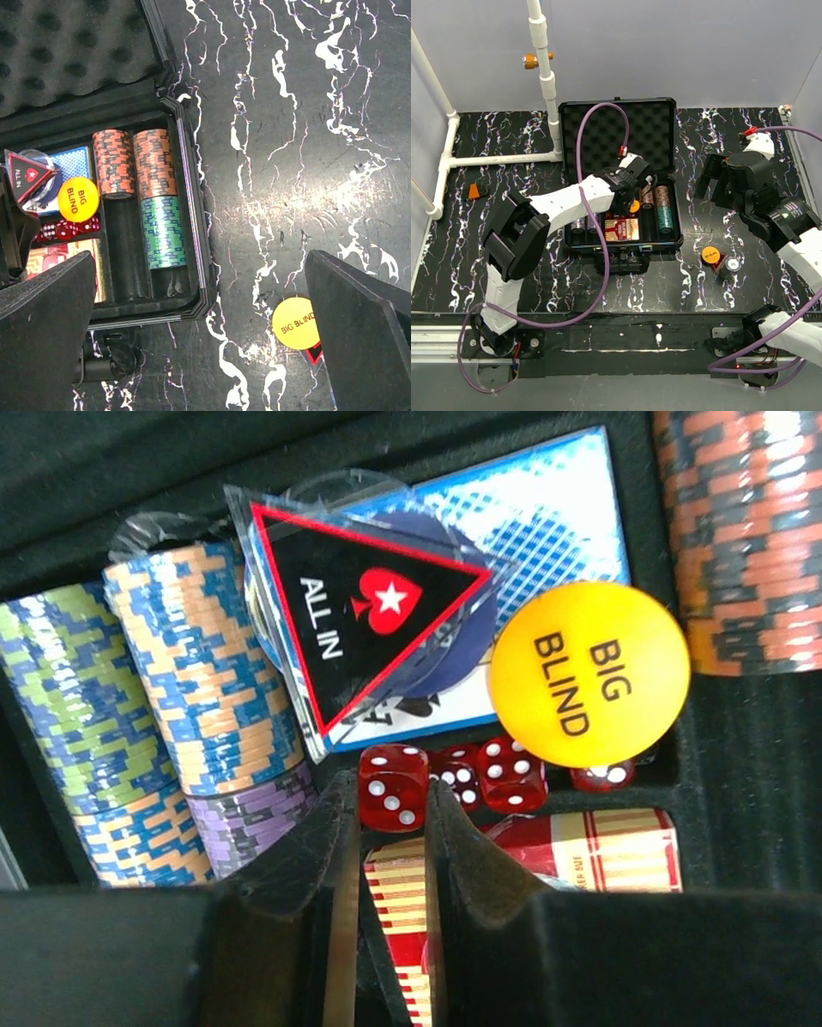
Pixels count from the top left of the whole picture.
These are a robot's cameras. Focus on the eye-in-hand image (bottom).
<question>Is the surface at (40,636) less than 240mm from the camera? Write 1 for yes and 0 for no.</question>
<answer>1</answer>
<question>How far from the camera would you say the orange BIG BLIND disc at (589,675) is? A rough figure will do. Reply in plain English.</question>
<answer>Estimated at 140mm.</answer>
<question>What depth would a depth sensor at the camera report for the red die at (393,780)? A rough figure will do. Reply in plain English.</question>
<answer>Around 138mm.</answer>
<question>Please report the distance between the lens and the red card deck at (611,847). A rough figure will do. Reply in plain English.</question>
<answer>I'd estimate 152mm.</answer>
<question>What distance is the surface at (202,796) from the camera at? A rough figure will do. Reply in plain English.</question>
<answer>I'd estimate 158mm.</answer>
